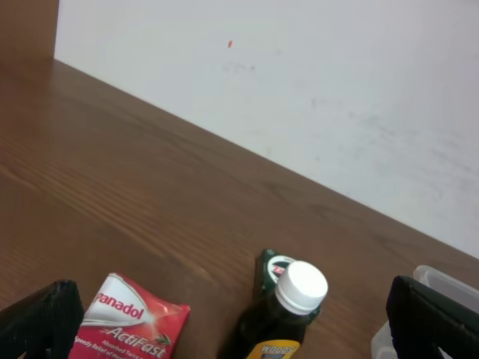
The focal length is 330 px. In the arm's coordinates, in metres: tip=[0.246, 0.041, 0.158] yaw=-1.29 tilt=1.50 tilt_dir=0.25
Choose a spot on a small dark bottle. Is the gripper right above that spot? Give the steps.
Small dark bottle: pixel (265, 337)
Going straight down, the gripper lands: below the image
Offset right in the image ≈ 0.070 m
Offset up in the image ≈ 0.069 m
Image right, in the arm's axes = (cos(yaw), sin(yaw)) = (cos(-1.29), sin(-1.29)) = (0.277, -0.961)
Image up, in the arm's axes = (-sin(yaw), cos(yaw)) = (0.961, 0.277)
Move = offset right · image right + offset up · image up = 0.070 · (0.277, -0.961) + 0.069 · (0.961, 0.277) = (0.086, -0.048) m
Target = tip + move = (0.246, 0.041) + (0.086, -0.048) = (0.332, -0.007) m
Length of the move = √(0.086² + (-0.048)²) = 0.098 m
Lined up (within 0.02 m)? 0.098 ≥ 0.02, so no
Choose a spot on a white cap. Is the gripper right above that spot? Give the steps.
White cap: pixel (302, 287)
Going straight down, the gripper lands: below the image
Offset right in the image ≈ 0.075 m
Offset up in the image ≈ 0.076 m
Image right, in the arm's axes = (cos(yaw), sin(yaw)) = (cos(-1.29), sin(-1.29)) = (0.277, -0.961)
Image up, in the arm's axes = (-sin(yaw), cos(yaw)) = (0.961, 0.277)
Move = offset right · image right + offset up · image up = 0.075 · (0.277, -0.961) + 0.076 · (0.961, 0.277) = (0.094, -0.051) m
Target = tip + move = (0.246, 0.041) + (0.094, -0.051) = (0.340, -0.010) m
Length of the move = √(0.094² + (-0.051)²) = 0.107 m
Lined up (within 0.02 m)? 0.107 ≥ 0.02, so no
